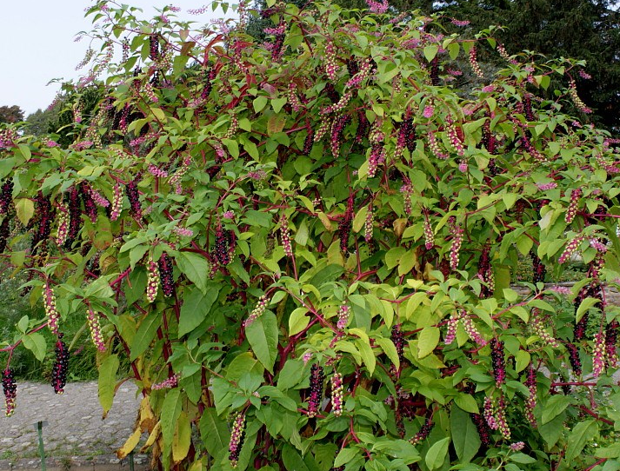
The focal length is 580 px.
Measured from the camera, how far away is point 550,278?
10.3m

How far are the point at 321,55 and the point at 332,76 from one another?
31 centimetres

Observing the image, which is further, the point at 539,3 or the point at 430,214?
the point at 539,3

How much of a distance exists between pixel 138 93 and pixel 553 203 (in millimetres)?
2011

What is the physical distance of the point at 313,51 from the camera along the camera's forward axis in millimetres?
2727

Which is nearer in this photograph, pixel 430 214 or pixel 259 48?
pixel 430 214

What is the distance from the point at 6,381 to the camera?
1.86 m

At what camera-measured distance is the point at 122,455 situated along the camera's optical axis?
304 cm

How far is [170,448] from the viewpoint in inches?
99.4

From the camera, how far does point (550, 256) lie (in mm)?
2004

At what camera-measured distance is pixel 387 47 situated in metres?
2.72

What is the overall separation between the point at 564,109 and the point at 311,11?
15.0 m

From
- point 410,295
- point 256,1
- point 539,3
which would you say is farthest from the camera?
point 539,3

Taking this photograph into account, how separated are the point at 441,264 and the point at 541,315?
1.96ft

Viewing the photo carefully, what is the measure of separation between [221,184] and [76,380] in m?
5.16

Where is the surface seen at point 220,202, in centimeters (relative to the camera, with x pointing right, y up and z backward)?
(-33, 12, -214)

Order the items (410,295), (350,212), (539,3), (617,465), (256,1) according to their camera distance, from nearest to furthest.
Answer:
(617,465) → (410,295) → (350,212) → (256,1) → (539,3)

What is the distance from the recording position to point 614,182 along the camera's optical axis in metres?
2.17

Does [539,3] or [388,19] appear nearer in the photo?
[388,19]

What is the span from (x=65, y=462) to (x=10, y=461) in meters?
0.45

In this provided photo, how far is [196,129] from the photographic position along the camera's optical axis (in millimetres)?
2916

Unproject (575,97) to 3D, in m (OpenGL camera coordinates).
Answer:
(1.34, 0.70, -2.92)

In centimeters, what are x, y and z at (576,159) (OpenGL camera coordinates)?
(114, 33, -247)
